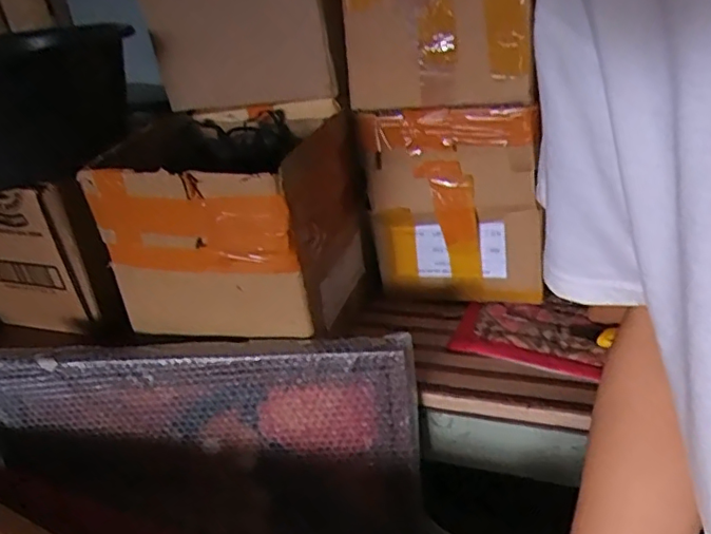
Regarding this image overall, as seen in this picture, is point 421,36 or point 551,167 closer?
point 551,167

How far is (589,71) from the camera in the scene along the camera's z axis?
0.292m

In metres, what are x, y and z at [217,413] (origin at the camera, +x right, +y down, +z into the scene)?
(-0.179, 0.189, 0.787)

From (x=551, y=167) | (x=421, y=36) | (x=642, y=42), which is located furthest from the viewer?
(x=421, y=36)

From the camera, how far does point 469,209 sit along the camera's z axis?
2.868ft

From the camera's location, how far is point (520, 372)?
0.788 m

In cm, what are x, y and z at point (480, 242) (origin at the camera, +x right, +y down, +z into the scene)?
(18.2, -3.6, 88.6)

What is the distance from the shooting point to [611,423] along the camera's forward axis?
39.2 centimetres

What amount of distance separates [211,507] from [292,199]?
1.395ft

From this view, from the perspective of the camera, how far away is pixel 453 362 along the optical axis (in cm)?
81.9

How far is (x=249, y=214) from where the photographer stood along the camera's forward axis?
2.295 ft

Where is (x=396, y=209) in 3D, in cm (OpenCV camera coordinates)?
(6.1, -8.6, 91.0)

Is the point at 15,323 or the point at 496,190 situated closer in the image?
the point at 496,190

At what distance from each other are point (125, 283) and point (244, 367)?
0.210 m

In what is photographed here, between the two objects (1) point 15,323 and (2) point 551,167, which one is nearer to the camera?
(2) point 551,167

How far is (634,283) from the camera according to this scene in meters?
0.339

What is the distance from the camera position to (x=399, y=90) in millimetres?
832

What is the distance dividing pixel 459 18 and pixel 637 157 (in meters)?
0.561

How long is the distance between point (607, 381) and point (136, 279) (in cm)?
62.0

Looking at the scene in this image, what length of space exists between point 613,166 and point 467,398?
49.9 cm

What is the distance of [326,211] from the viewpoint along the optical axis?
79.4 centimetres

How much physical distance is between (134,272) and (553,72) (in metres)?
0.644

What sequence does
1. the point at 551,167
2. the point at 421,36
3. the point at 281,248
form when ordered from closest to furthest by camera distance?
1. the point at 551,167
2. the point at 281,248
3. the point at 421,36
